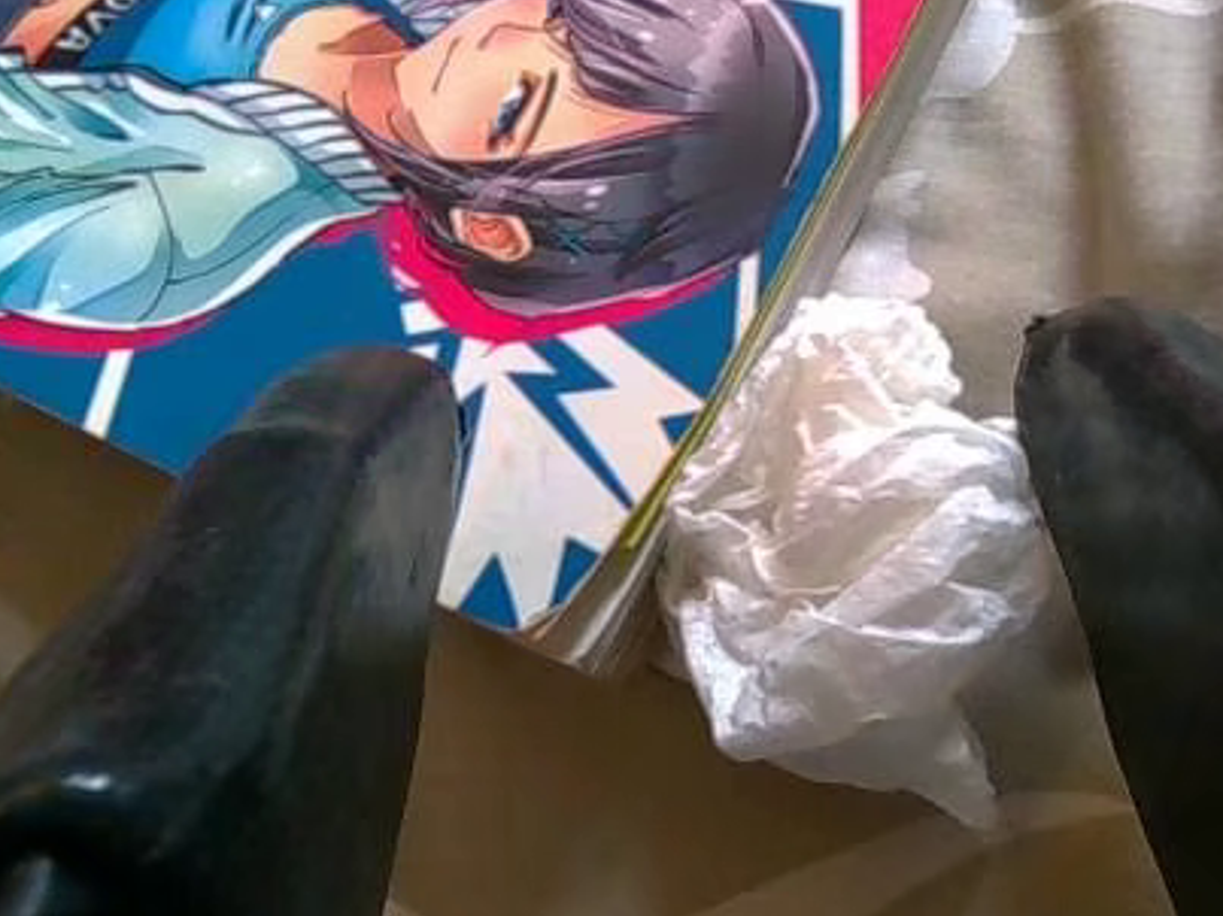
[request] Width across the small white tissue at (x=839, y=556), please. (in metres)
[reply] Just about 0.034 m.
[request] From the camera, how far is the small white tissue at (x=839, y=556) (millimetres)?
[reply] Close to 101 mm.
